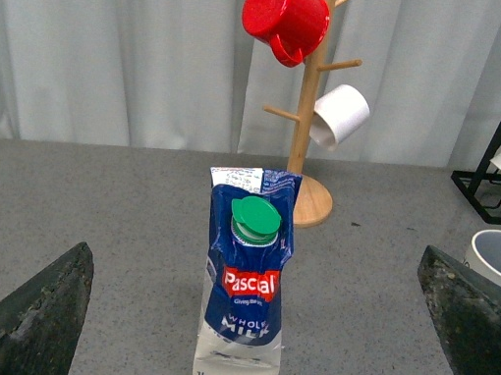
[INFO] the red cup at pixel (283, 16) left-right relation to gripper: right
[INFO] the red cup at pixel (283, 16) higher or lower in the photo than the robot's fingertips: higher
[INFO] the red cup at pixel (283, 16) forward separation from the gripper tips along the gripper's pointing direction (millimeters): 343
